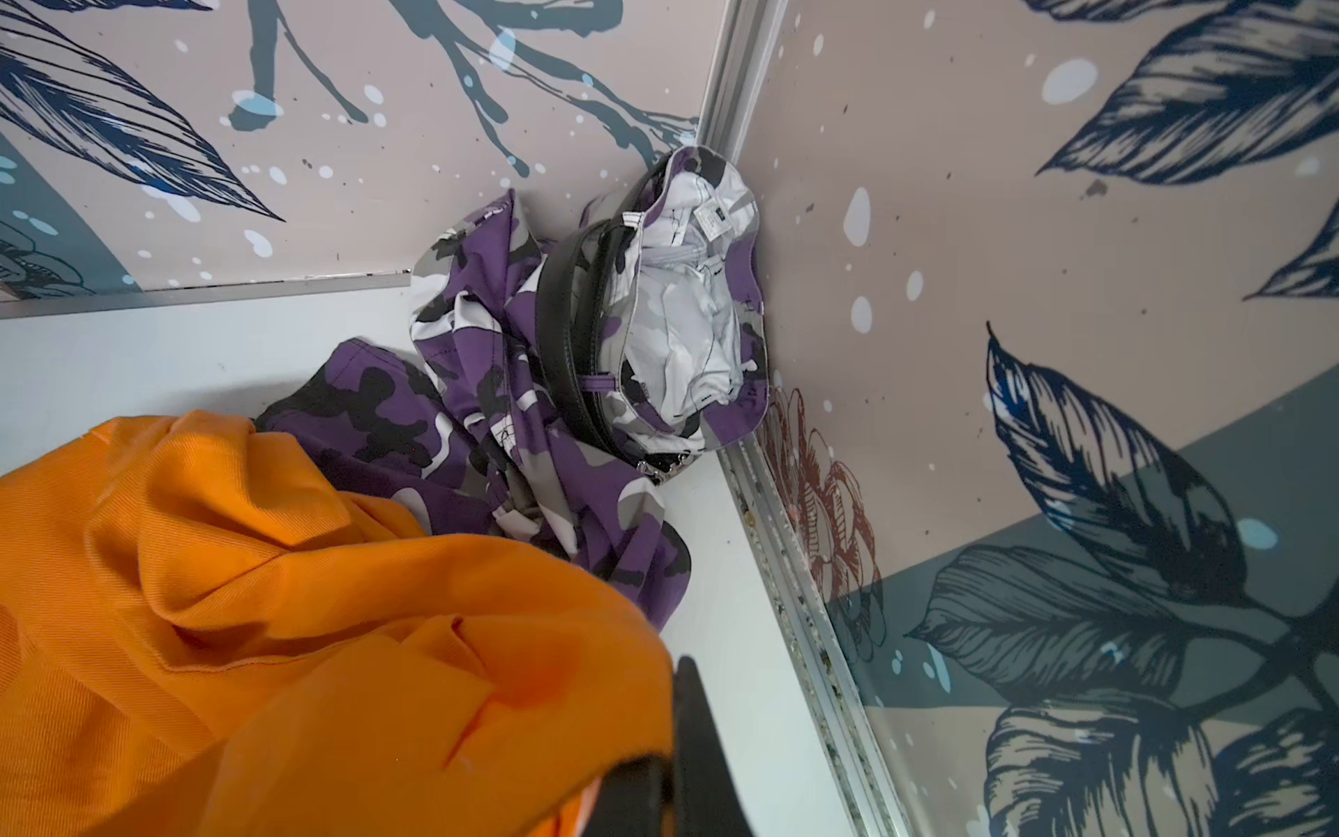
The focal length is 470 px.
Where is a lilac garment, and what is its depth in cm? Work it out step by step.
Pixel: (453, 440)
Edge pixels: (413, 338), (677, 603)
Size in the image = sqrt((677 - 413)^2 + (603 - 338)^2) = 374 px
Physical size: about 29.4 cm
Depth = focal length * physical size / size in the image = 470 * 29.4 / 374 = 36.9 cm
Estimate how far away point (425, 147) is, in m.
0.445
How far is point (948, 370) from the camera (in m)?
0.270
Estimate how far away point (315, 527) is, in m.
0.241
